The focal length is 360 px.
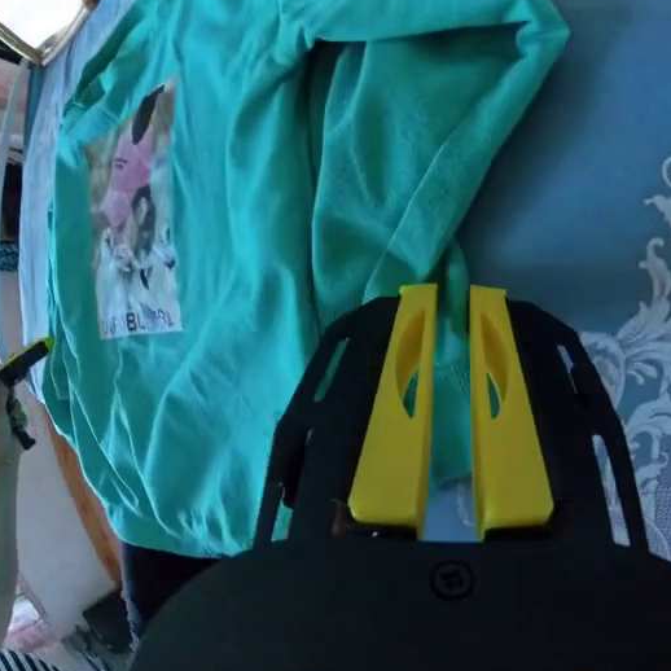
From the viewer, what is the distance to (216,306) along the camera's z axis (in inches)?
12.99

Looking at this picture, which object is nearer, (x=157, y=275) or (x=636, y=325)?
(x=636, y=325)

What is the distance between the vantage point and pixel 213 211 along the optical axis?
32.1 cm

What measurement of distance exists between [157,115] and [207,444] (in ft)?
1.188

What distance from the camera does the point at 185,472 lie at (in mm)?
378

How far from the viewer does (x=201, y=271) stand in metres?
0.342

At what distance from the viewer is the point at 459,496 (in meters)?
0.230

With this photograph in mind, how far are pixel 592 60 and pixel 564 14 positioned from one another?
41mm

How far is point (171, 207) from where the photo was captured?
0.362m

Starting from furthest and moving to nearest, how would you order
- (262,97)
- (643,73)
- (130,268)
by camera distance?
(130,268) > (262,97) > (643,73)

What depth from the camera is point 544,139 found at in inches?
6.44

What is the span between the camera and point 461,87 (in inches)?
6.76

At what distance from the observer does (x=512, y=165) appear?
0.583 ft

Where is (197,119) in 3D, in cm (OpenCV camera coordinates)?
(-15.3, -20.6, 32.6)

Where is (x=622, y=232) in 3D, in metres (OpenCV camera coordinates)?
(0.153, -0.055, 0.148)

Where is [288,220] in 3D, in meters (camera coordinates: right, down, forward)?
(-0.036, -0.079, 0.253)

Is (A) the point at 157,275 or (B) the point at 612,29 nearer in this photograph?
(B) the point at 612,29

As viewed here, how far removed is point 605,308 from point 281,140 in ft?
0.816

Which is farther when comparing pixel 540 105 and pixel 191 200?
pixel 191 200

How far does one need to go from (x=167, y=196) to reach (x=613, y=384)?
43.1 centimetres

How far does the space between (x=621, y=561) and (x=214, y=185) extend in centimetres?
36.1

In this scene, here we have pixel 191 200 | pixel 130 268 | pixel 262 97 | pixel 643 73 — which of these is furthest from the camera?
pixel 130 268

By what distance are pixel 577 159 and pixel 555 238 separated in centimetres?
4.9
